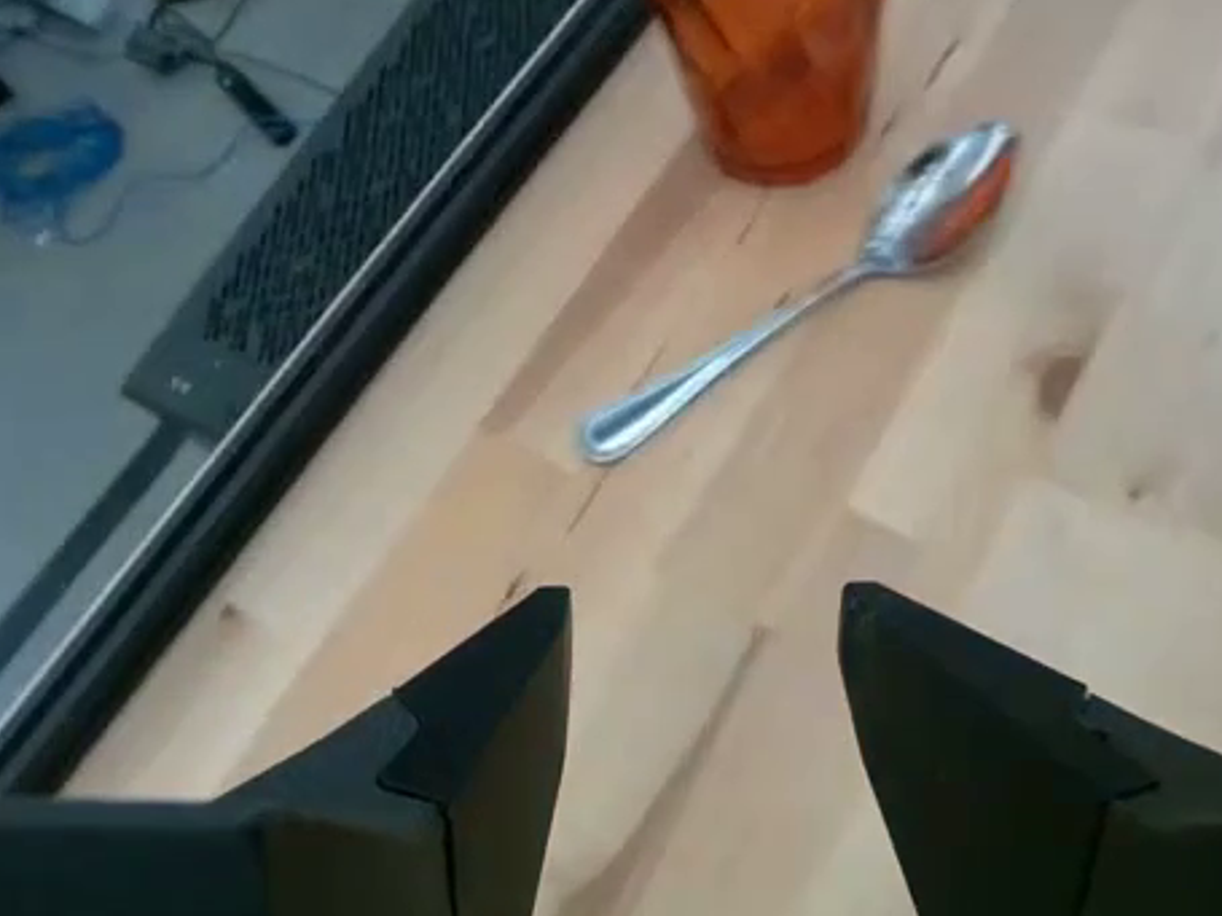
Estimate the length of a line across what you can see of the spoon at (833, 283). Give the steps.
Real size ~ 17.5 cm
Opposite edges: (607, 463), (1016, 140)
Size in pixels = sqrt((1016 - 607)**2 + (463 - 140)**2) = 521 px
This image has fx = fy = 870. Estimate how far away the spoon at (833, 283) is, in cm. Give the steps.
Depth = focal length * real size / size in pixels = 870 * 17.5 / 521 = 29.2 cm
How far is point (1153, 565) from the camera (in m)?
0.252
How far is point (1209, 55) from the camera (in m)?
0.317
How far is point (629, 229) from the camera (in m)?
0.346
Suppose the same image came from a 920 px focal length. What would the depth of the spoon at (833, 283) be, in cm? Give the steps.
Depth = focal length * real size / size in pixels = 920 * 17.5 / 521 = 30.9 cm
